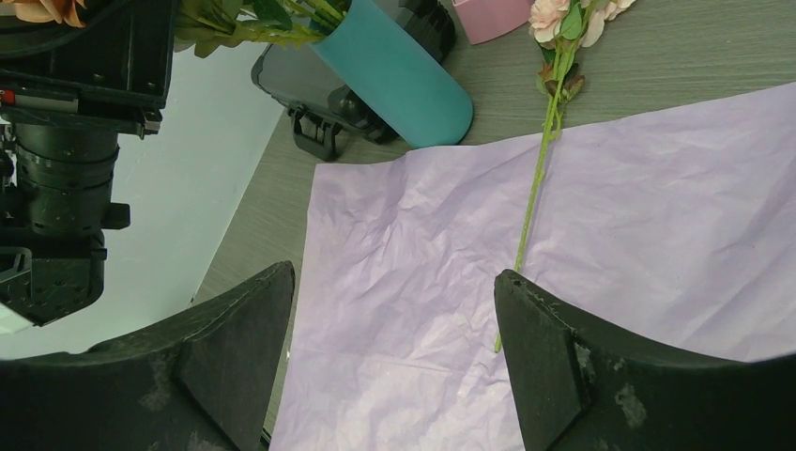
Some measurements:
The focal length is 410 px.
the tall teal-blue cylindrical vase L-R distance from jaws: Left 1.1 centimeters
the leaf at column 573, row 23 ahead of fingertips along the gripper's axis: 37.0 centimeters
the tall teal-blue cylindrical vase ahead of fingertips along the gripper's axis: 32.0 centimeters
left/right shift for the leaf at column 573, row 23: Right 19.0 centimeters
